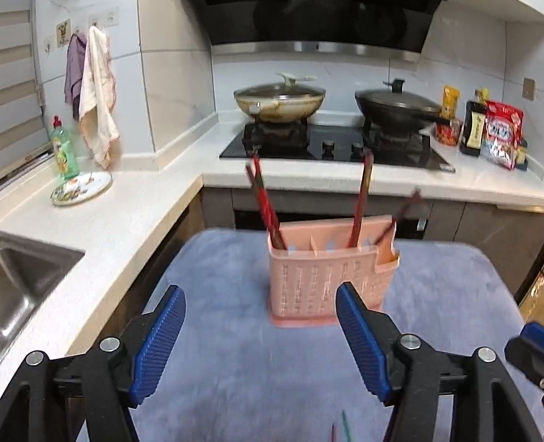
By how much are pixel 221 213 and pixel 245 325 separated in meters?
0.48

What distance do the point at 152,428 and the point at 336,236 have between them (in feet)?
1.21

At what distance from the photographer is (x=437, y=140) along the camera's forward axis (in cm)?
104.4

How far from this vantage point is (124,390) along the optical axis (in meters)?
0.06

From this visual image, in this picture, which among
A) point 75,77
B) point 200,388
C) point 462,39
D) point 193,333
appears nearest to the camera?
point 200,388

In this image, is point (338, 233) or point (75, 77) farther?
point (75, 77)

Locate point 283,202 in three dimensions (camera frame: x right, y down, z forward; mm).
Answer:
(32, -52, 794)

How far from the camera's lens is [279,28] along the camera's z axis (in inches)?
36.22

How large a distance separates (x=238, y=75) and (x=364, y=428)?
1297mm

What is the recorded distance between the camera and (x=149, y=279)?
1.694 ft

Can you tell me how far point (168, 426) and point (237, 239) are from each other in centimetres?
40.4

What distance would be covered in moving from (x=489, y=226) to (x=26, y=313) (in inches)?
49.20

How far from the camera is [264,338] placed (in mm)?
396

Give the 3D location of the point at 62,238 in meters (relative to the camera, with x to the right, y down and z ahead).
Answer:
(-0.464, 0.044, 0.499)

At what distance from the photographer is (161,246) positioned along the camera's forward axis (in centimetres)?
57.0

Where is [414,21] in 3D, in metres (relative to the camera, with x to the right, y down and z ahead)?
(0.563, -0.756, 0.775)

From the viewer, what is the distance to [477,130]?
33.28 inches

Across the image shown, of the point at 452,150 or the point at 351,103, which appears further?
the point at 351,103

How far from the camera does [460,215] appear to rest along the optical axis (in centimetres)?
74.3

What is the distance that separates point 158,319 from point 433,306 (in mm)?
487

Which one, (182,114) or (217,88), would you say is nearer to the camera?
(182,114)

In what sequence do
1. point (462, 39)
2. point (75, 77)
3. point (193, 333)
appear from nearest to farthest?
point (193, 333) < point (75, 77) < point (462, 39)

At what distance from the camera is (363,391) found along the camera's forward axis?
0.32 m
